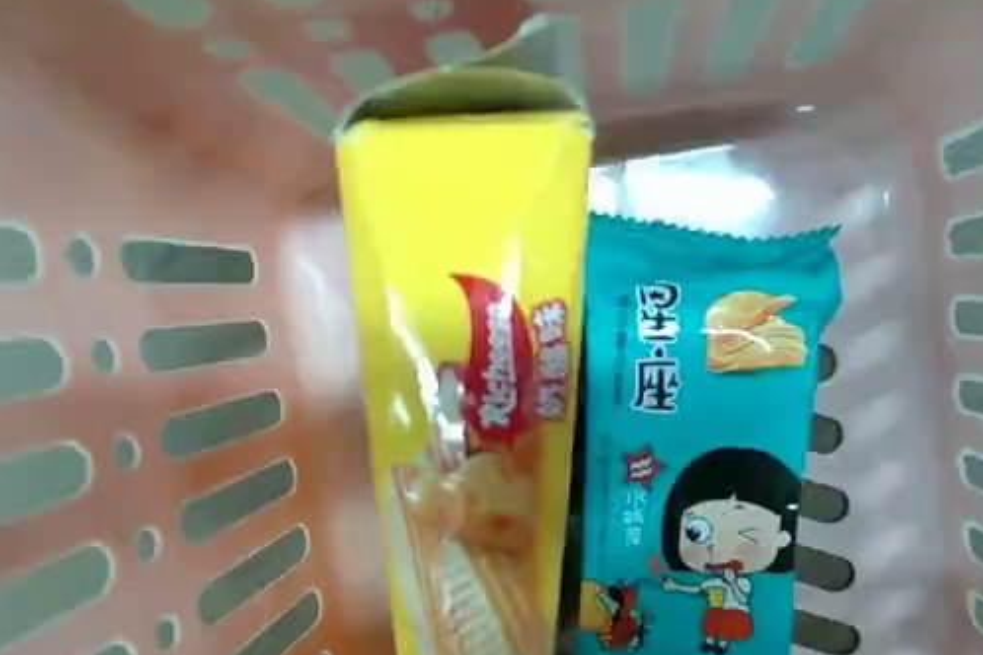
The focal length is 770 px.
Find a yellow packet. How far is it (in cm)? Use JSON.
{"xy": [464, 162], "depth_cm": 9.7}
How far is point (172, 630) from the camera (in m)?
0.139
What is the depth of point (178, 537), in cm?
14.3
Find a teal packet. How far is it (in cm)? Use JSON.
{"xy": [705, 322], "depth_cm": 15.7}
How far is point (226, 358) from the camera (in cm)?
16.5
